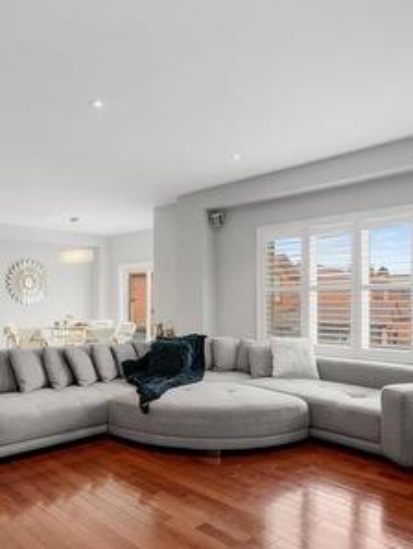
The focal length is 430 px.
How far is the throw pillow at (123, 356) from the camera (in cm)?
456.2
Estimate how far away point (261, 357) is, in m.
4.641
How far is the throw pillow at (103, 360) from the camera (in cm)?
436.7
